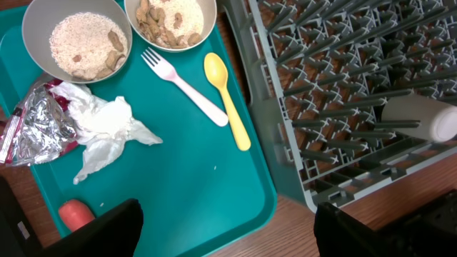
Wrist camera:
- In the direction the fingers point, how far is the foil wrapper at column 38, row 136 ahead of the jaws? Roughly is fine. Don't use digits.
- eighteen centimetres
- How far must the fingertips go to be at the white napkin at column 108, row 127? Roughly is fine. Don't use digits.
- twenty-seven centimetres
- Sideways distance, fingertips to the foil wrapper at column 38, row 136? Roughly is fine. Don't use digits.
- left twenty-three centimetres
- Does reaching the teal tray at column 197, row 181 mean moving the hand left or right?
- left
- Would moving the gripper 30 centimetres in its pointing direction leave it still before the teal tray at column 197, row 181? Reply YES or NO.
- NO
